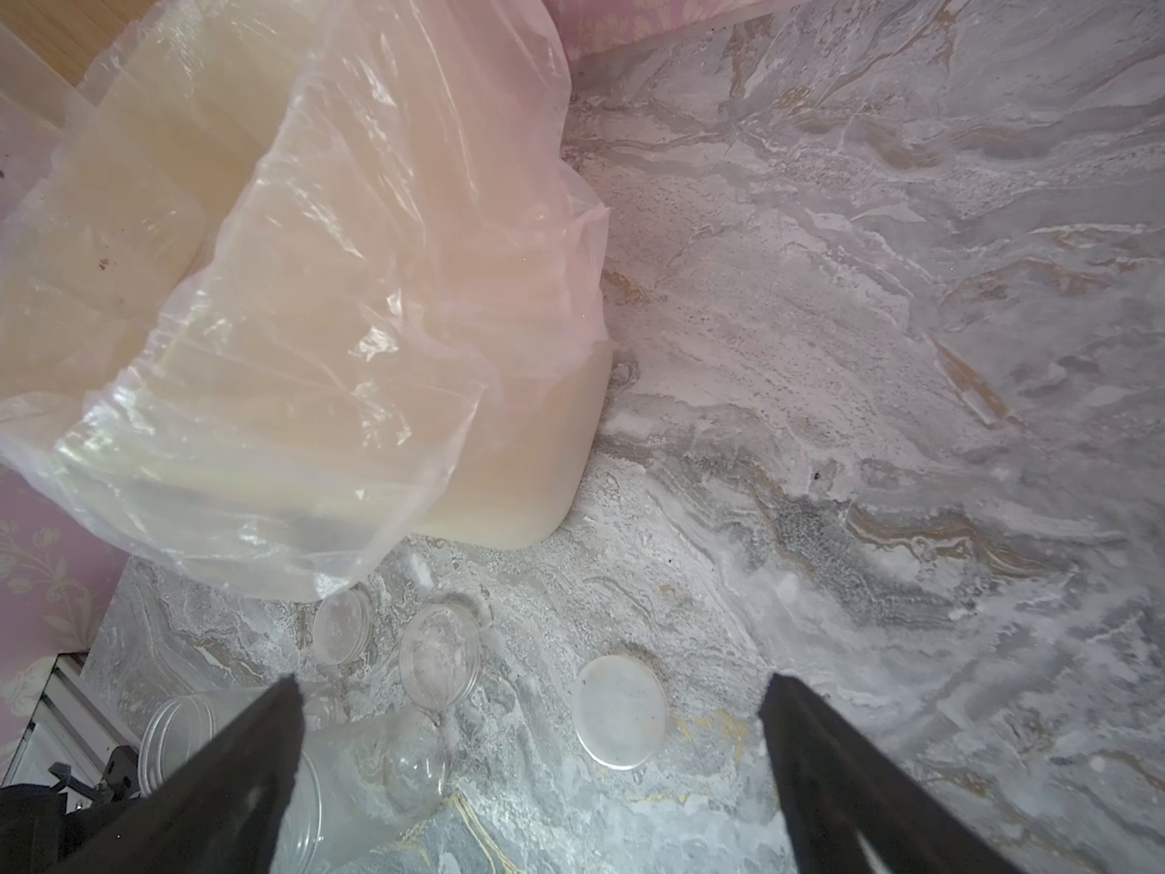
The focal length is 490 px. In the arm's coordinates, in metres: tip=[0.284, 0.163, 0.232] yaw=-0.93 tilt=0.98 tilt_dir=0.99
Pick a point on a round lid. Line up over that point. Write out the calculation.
Round lid: at (617, 696)
Where the gripper would land: (713, 686)
Offset right in the picture ≈ -0.056 m
Offset up in the picture ≈ -0.006 m
Picture right, in the arm's axes = (cos(yaw), sin(yaw)) = (cos(-0.93), sin(-0.93)) = (0.598, -0.802)
Picture up, in the arm's axes = (-sin(yaw), cos(yaw)) = (0.802, 0.598)
Move = offset right × picture right + offset up × picture up = -0.056 × (0.598, -0.802) + (-0.006) × (0.802, 0.598) = (-0.038, 0.041) m
Goal = tip + move = (0.284, 0.163) + (-0.038, 0.041) = (0.246, 0.204) m
Length of the move = √((-0.038)² + 0.041²) = 0.056 m
Lined up already (within 0.02 m)? 0.056 ≥ 0.02, so no
